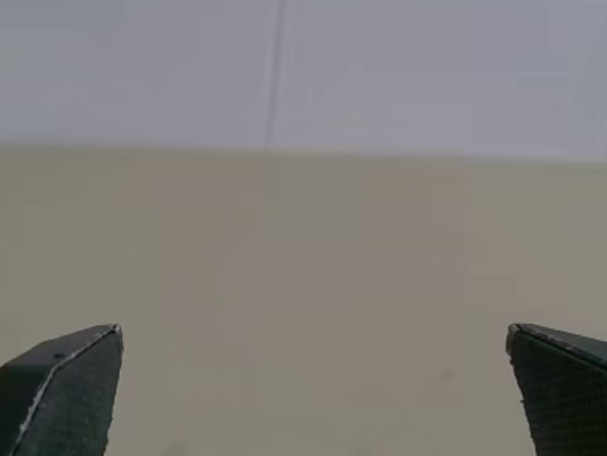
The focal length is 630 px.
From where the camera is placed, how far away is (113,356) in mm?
99

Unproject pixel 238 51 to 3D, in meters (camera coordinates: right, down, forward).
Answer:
(-0.052, -0.136, 0.504)

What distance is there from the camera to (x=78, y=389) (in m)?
0.080

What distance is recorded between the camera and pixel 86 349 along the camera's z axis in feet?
0.277

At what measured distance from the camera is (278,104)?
52.7 cm

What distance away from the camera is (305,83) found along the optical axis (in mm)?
523

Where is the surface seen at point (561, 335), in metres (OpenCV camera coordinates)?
(0.039, 0.016, 0.097)

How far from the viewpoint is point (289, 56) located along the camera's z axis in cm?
51.1

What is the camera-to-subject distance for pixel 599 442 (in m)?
0.078

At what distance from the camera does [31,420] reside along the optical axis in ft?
0.210

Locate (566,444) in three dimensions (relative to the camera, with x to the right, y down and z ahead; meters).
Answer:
(0.036, 0.030, 0.087)

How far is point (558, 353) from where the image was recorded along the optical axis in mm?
89
